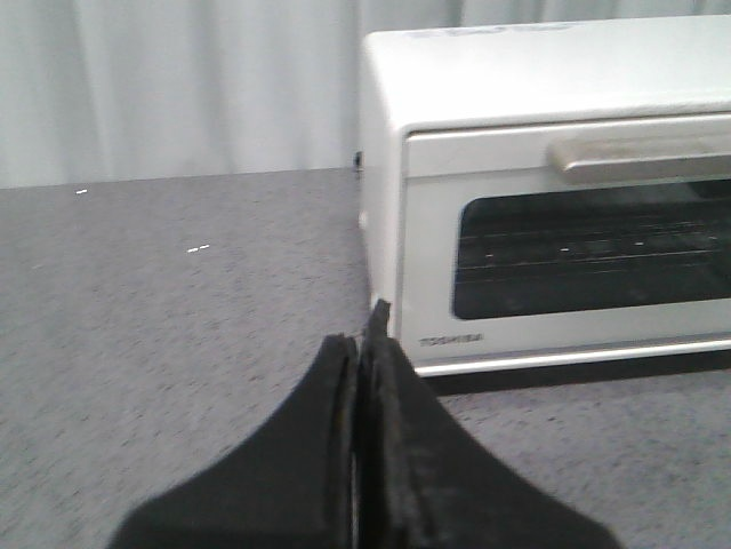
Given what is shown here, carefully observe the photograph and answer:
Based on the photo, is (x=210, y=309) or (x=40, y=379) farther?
(x=210, y=309)

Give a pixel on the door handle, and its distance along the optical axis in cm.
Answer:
[639,154], 27.4 cm

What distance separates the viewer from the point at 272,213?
0.62 m

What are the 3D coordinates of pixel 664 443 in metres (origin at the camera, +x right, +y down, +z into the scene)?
(0.185, 0.121, 0.352)

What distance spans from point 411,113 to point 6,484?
0.33 m

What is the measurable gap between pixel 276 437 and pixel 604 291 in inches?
12.67

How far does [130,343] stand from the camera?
448mm

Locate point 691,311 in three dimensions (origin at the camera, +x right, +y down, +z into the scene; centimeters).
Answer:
(21.4, 4.1, 37.1)

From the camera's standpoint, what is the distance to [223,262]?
54.4 cm

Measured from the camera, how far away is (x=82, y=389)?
1.339 feet

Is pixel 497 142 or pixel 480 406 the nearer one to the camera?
pixel 497 142

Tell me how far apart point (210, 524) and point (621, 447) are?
14.01 inches

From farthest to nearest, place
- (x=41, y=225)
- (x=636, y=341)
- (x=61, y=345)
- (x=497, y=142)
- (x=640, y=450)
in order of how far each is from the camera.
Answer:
(x=41, y=225)
(x=61, y=345)
(x=636, y=341)
(x=640, y=450)
(x=497, y=142)

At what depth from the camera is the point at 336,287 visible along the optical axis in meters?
0.50

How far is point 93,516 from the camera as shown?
1.063 ft

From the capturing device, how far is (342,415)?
9.0 centimetres

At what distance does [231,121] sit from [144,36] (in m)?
0.13

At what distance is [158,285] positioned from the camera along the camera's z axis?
516 mm
